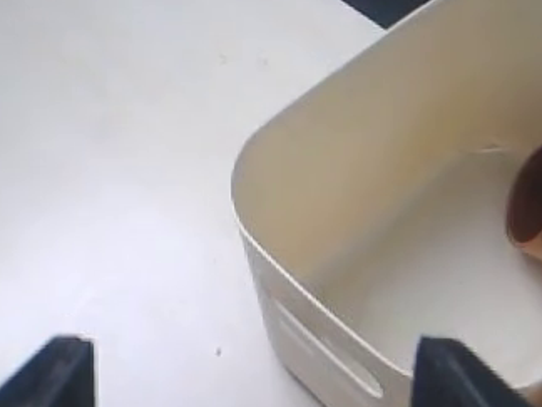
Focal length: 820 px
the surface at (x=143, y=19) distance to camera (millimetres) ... 683
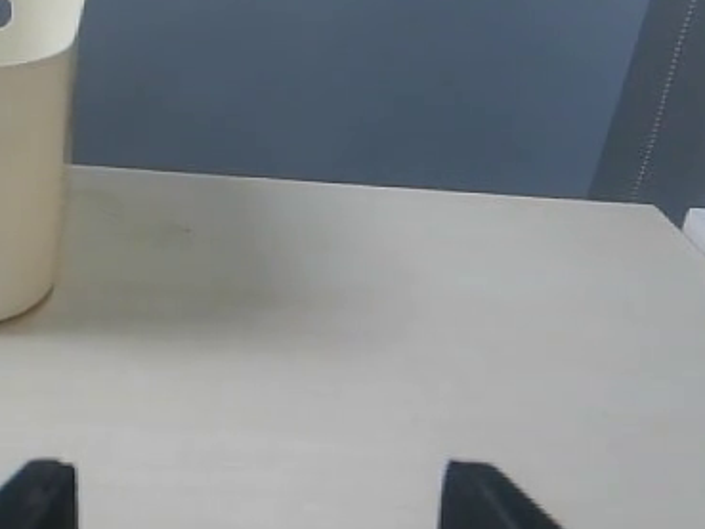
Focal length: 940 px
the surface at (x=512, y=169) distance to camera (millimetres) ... 1021
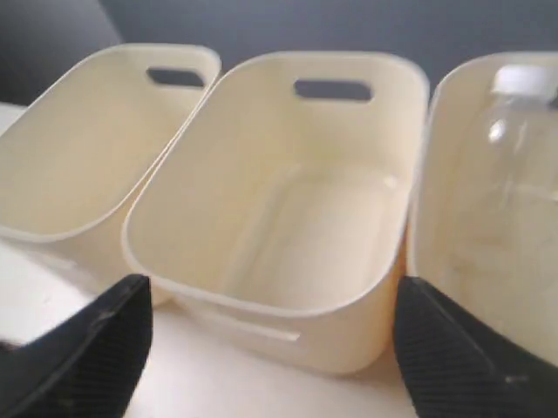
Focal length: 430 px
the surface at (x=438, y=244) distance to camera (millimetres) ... 379
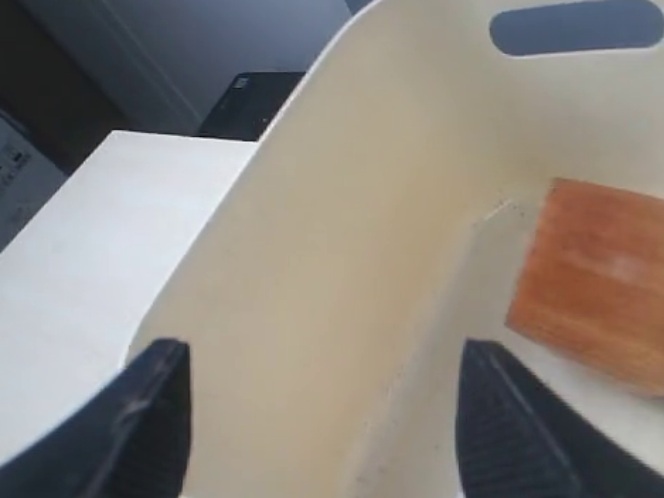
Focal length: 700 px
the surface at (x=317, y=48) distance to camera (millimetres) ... 1082
